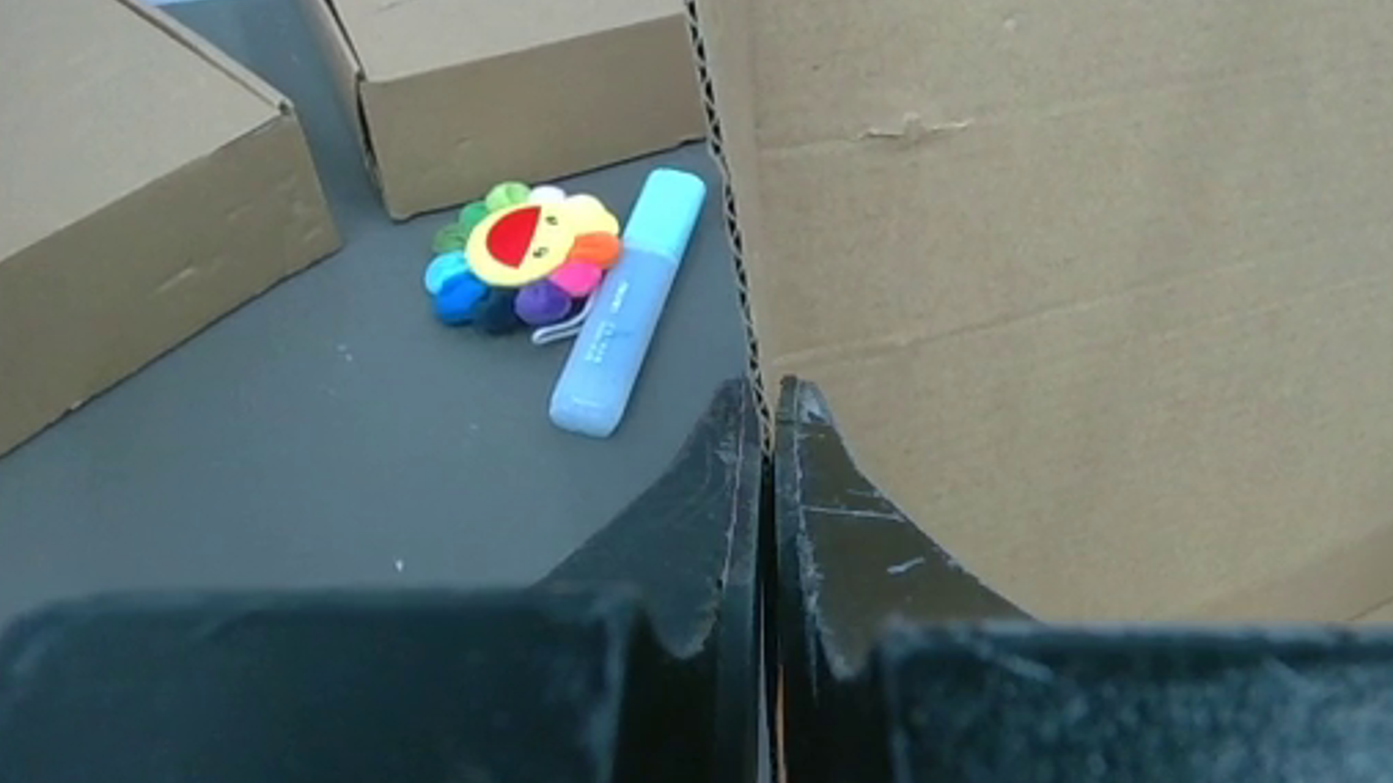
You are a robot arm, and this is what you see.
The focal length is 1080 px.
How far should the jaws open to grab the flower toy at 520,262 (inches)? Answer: Probably around 2.7 inches.
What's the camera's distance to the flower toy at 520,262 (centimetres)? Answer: 37.7 centimetres from the camera.
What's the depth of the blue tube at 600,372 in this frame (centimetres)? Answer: Roughly 35.2 centimetres.
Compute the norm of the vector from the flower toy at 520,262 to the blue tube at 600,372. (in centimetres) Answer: I'd say 5.5 centimetres.
